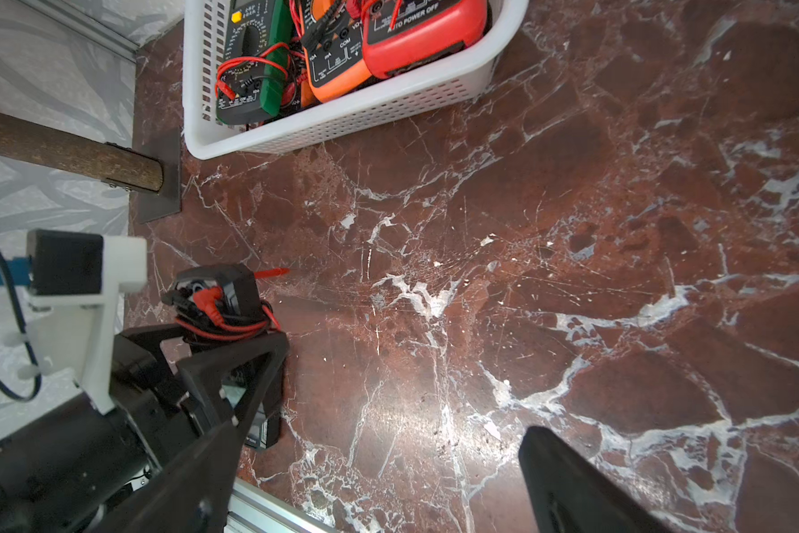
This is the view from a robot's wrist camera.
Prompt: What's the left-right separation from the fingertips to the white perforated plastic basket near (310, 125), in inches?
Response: left 2.3

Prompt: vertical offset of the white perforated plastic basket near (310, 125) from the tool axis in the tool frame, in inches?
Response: up 2.9

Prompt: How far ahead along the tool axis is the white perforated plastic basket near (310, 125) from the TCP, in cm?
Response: 21.4

